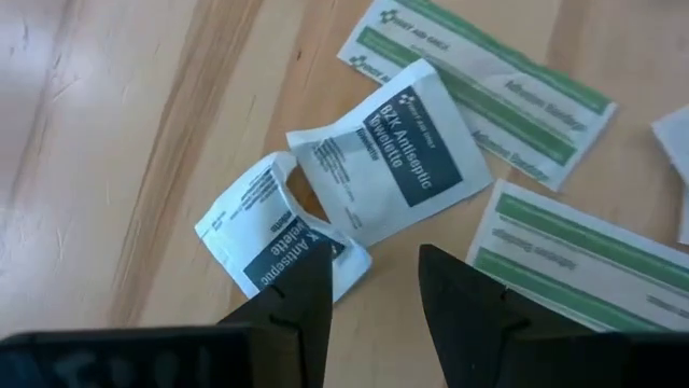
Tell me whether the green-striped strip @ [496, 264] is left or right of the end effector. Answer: From what I can see, right.
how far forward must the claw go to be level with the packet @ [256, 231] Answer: Estimated 1.6cm.
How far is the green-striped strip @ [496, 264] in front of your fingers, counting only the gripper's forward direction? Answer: Around 0.5cm forward.
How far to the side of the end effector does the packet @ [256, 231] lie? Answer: Approximately 4.3cm to the left.
